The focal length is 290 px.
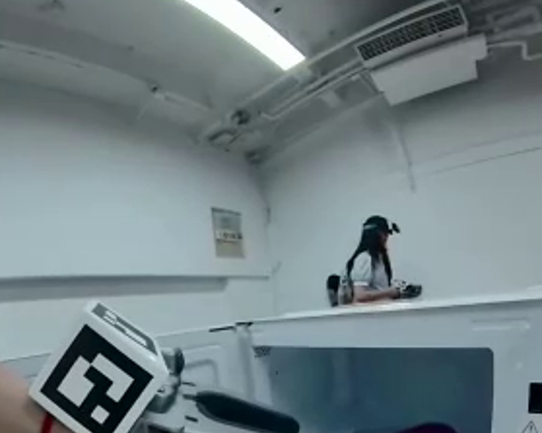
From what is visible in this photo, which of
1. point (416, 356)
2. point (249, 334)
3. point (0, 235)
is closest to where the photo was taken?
point (249, 334)

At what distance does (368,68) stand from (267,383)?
260.3cm

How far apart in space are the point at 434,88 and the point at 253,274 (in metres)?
2.531

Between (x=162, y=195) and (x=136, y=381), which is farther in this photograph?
(x=162, y=195)

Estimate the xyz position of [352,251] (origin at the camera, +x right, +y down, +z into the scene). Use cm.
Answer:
(82.4, 32.7, 294.9)

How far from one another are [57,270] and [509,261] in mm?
3513

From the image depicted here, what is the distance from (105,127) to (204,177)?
1.074 meters

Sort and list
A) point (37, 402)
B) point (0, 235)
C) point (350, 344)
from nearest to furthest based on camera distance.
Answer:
point (37, 402) < point (350, 344) < point (0, 235)

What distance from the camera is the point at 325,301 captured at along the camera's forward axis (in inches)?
118.06

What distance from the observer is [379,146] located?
2980 millimetres

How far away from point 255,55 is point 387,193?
1.722 metres

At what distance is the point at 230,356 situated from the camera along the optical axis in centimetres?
33.1

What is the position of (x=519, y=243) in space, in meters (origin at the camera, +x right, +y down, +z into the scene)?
(2.053, 0.078, 2.100)

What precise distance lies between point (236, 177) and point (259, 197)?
388 millimetres

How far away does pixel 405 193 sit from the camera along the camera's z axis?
2761 mm

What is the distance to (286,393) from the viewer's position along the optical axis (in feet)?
1.228

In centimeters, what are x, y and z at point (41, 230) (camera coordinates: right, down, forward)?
(-160.0, -0.8, 178.1)

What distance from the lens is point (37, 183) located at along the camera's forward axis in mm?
1863

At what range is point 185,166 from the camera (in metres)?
2.966

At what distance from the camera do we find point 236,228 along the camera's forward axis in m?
3.220

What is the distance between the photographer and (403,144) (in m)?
2.856

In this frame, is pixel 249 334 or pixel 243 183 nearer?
pixel 249 334
